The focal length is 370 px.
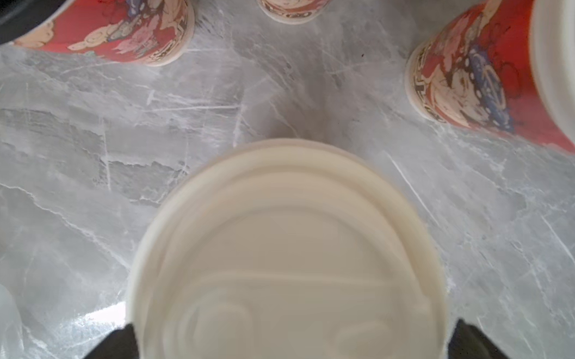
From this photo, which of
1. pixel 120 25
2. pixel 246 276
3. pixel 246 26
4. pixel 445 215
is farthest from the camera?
pixel 445 215

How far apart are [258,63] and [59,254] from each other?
0.198 m

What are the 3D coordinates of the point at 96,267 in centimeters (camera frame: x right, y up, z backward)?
(-14.2, -6.0, -27.8)

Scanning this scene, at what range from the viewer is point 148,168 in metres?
0.268

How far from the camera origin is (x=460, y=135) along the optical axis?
26.8 centimetres

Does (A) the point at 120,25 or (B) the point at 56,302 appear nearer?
(A) the point at 120,25

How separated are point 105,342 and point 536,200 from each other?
0.296 m

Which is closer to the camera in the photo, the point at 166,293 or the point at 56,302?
the point at 166,293

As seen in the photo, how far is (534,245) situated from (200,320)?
0.280 meters

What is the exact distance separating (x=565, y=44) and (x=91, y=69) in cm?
27.1

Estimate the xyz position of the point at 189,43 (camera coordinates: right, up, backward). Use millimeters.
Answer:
(-70, 91, -254)

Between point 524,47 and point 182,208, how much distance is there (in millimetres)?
116

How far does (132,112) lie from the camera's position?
261mm

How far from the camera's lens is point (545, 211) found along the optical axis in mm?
279

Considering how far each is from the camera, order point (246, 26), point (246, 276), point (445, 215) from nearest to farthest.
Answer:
1. point (246, 276)
2. point (246, 26)
3. point (445, 215)

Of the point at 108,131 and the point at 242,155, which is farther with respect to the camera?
the point at 108,131

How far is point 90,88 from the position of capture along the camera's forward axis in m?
0.258

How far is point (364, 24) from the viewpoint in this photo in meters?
0.254

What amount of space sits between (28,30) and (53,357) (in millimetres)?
273

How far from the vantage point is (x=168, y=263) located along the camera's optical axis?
98mm

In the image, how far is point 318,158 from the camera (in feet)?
0.325

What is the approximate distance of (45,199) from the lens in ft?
0.884

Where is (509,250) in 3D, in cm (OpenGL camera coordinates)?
(16.8, -4.9, -28.3)
